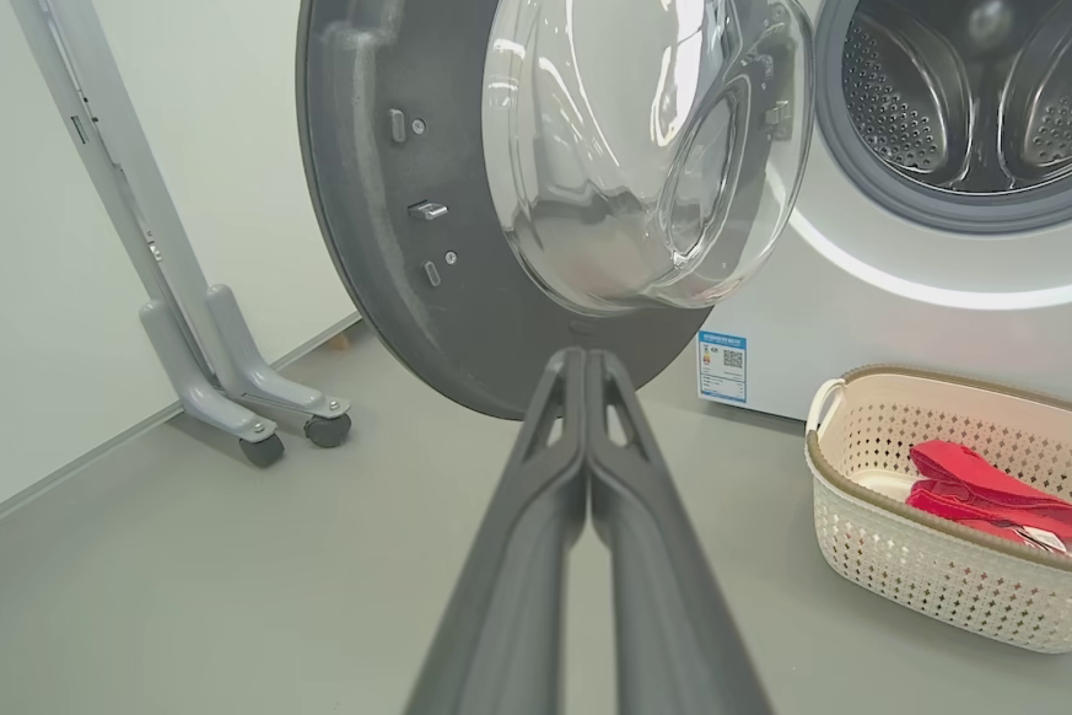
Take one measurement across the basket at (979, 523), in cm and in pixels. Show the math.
Real size ≈ 25.3 cm
Endpoints: (951, 623), (1017, 389)
Size in pixels = √((1017 − 951)² + (623 − 389)²) = 243 px
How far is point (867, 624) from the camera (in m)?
0.556
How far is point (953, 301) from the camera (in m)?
0.649
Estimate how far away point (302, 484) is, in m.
0.664
